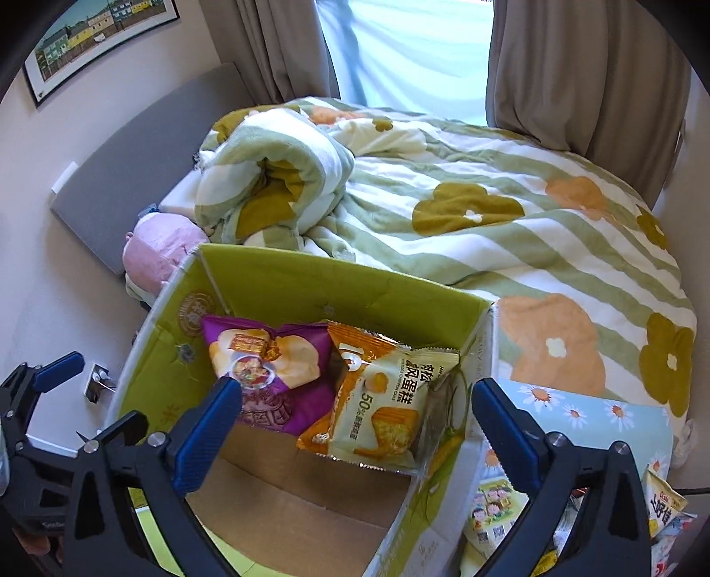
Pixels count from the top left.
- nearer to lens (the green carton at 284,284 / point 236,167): The green carton at 284,284
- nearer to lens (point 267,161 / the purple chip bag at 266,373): The purple chip bag at 266,373
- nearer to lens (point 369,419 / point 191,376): Point 369,419
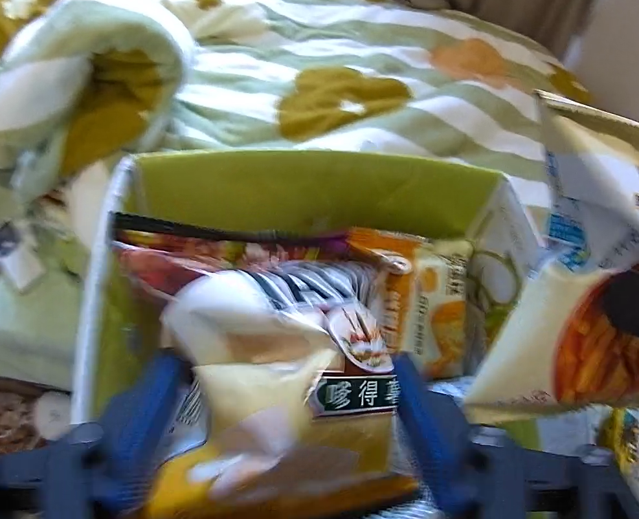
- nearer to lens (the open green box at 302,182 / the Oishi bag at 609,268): The Oishi bag
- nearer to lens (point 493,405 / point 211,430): Point 211,430
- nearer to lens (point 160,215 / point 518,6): Point 160,215
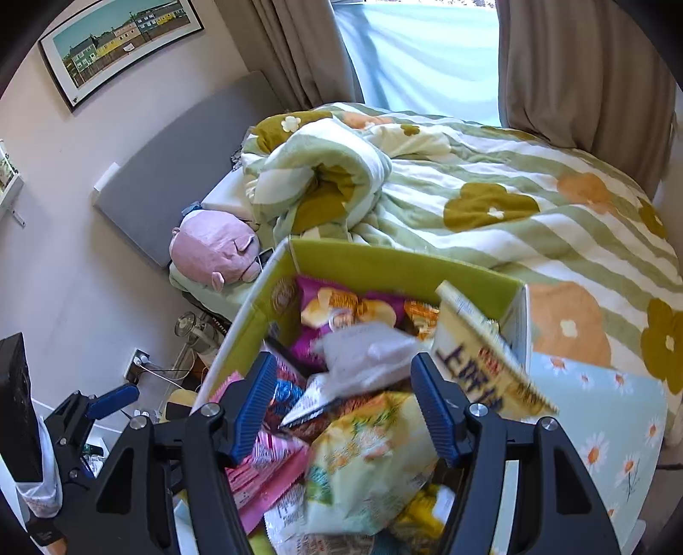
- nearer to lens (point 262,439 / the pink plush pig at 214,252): Point 262,439
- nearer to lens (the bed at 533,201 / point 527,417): Point 527,417
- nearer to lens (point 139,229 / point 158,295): Point 139,229
